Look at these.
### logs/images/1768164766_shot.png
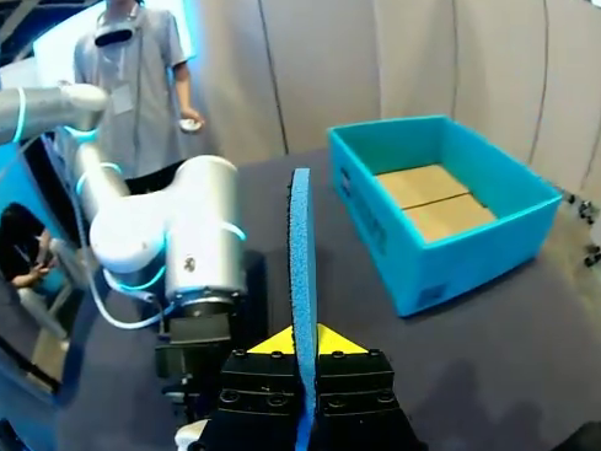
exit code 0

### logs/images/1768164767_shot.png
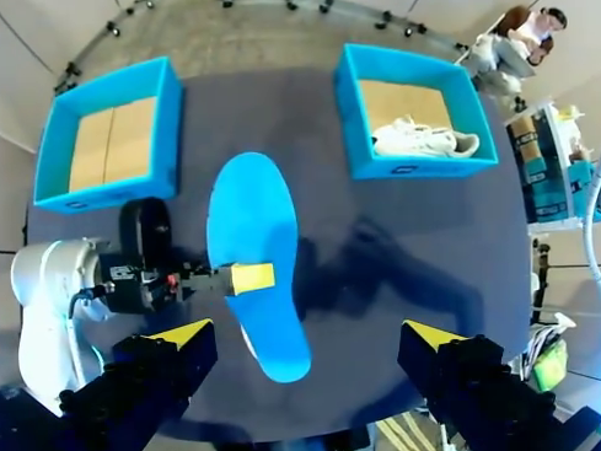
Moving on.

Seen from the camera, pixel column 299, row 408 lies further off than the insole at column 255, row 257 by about 28 cm.
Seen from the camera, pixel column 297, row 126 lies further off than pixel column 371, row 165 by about 10 cm.
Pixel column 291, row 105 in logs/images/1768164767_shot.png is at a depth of 60 cm.
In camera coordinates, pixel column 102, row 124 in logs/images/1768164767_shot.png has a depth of 53 cm.
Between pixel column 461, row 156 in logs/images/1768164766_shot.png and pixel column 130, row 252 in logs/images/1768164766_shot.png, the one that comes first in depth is pixel column 130, row 252 in logs/images/1768164766_shot.png.
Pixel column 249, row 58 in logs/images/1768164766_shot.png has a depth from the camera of 140 cm.
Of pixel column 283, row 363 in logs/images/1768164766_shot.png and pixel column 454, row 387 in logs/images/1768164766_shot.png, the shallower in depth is pixel column 283, row 363 in logs/images/1768164766_shot.png.
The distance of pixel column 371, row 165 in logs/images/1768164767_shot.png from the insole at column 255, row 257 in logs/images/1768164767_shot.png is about 35 cm.
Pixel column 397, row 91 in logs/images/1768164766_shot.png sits 147 cm from the camera.
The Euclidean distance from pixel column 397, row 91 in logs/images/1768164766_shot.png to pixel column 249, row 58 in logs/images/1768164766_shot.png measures 99 cm.
